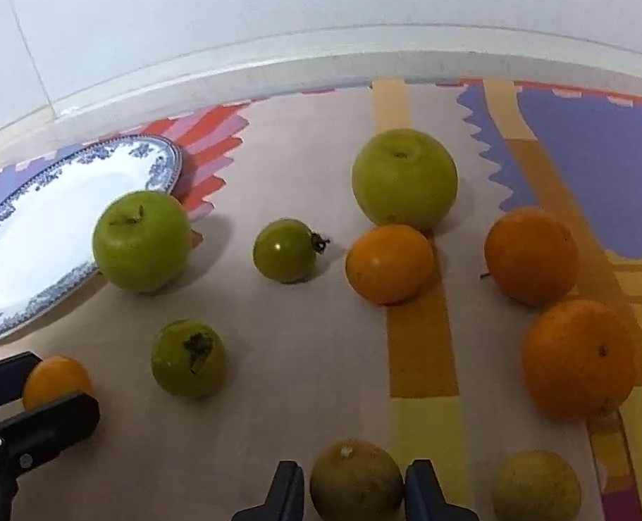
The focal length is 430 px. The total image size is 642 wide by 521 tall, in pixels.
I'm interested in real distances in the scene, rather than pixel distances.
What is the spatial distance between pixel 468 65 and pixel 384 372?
27.3 cm

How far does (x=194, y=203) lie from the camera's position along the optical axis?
26.1 cm

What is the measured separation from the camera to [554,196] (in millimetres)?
222

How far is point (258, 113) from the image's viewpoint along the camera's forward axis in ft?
1.097

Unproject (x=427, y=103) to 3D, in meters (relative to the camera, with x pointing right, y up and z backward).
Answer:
(0.078, 0.123, -0.312)

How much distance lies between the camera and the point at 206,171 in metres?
0.290

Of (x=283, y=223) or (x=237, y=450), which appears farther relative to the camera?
(x=283, y=223)

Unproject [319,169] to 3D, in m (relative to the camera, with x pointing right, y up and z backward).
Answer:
(-0.001, 0.057, -0.265)

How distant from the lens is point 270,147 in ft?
0.979

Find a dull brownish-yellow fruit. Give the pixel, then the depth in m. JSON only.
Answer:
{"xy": [357, 503], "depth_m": 0.098}

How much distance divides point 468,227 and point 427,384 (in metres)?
0.094

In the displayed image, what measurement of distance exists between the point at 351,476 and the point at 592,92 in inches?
14.13

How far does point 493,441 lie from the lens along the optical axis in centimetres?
12.7

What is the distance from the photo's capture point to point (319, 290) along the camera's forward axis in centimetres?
19.0

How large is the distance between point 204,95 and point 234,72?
3.3 cm

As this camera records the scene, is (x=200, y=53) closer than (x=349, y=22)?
No

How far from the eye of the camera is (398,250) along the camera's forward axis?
6.52 inches

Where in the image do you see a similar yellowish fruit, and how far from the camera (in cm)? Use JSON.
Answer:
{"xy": [535, 489], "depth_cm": 9.6}

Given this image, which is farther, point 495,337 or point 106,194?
point 106,194
